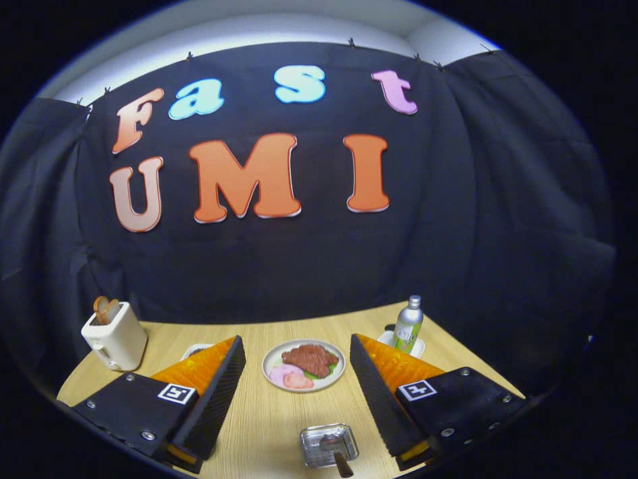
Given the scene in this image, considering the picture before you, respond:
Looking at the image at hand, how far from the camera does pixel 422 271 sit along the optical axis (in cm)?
85.1

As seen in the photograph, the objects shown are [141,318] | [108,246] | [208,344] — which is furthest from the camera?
[141,318]

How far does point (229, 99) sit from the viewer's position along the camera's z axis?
0.58m

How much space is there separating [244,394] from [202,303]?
0.51 meters

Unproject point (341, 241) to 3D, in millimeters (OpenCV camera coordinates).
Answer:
(79, 8, 763)

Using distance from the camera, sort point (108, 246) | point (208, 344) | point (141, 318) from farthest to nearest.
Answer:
point (141, 318), point (108, 246), point (208, 344)

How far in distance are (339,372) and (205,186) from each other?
2.441ft

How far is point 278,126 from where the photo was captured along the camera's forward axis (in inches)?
25.13

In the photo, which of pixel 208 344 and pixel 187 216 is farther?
pixel 187 216

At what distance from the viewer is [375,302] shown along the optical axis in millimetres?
854

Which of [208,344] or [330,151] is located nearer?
[208,344]

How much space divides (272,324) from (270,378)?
0.30 meters

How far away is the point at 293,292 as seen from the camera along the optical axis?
0.78m

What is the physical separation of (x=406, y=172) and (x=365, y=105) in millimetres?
325

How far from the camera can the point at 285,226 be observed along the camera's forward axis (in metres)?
0.72

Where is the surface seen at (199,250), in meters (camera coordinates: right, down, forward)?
(-0.423, 0.044, 0.703)

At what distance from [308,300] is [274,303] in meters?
0.13

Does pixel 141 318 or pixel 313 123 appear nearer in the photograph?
pixel 313 123

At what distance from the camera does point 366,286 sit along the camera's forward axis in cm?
82.1

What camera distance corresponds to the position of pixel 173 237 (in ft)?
2.22

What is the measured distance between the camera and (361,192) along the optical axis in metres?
0.73

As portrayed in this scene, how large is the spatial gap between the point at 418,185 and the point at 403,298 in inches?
20.81

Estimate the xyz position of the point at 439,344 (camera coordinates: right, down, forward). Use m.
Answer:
(0.358, 0.336, 0.497)
